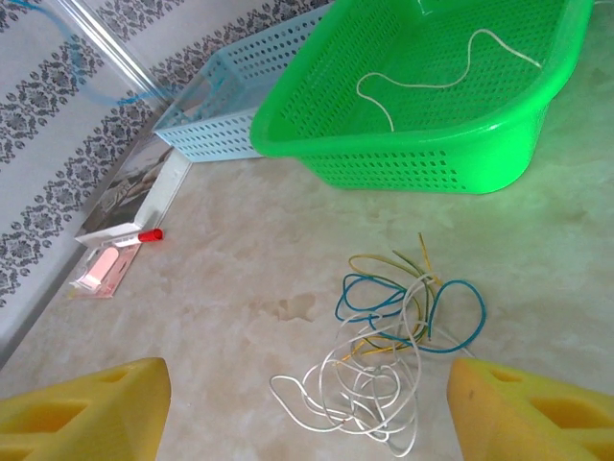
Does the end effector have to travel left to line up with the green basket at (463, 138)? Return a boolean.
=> False
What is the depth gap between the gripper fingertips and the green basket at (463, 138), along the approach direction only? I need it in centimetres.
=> 14.7 centimeters.
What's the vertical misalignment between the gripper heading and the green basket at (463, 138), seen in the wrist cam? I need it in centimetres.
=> Up: 2.8 centimeters.
